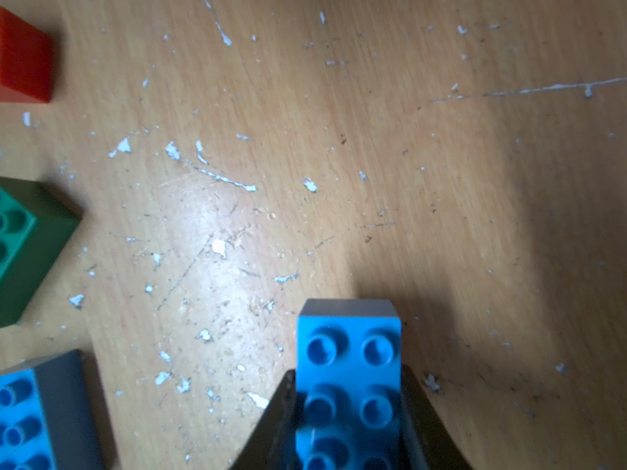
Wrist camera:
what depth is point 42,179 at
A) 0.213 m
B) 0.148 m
B
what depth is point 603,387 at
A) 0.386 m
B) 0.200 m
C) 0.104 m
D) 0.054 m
C
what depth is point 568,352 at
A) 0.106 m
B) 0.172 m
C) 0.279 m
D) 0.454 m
A
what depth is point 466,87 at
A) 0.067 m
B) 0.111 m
B
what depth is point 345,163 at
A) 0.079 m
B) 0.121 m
B
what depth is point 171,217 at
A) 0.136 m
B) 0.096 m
A
